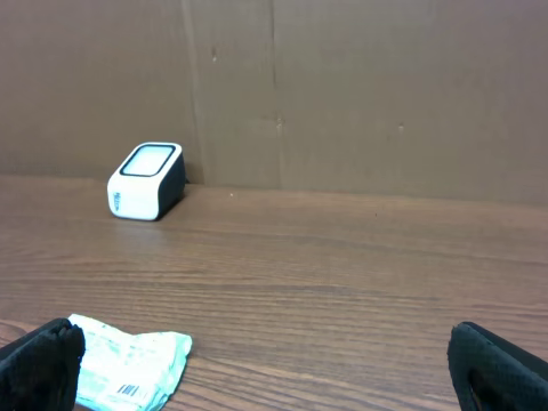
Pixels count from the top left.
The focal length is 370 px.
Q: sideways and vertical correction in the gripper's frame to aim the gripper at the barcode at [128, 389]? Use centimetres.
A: It's 11.0 cm to the left and 17.3 cm down in the gripper's frame.
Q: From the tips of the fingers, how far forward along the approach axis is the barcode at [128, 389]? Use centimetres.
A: Close to 12.2 cm.
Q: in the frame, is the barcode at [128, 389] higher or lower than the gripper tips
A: In the frame, the barcode at [128, 389] appears lower than the gripper tips.
